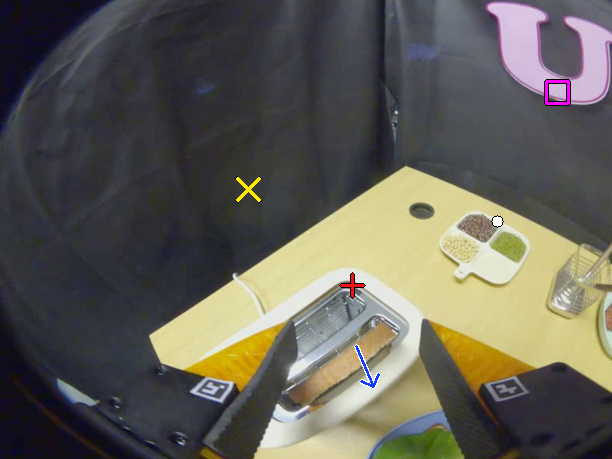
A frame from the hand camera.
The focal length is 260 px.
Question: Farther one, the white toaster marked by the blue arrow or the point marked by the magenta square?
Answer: the point marked by the magenta square

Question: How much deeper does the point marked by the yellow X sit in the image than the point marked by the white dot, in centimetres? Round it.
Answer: roughly 22 cm

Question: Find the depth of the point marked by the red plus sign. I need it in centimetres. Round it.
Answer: roughly 23 cm

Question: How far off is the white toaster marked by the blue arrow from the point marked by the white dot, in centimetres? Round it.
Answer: roughly 46 cm

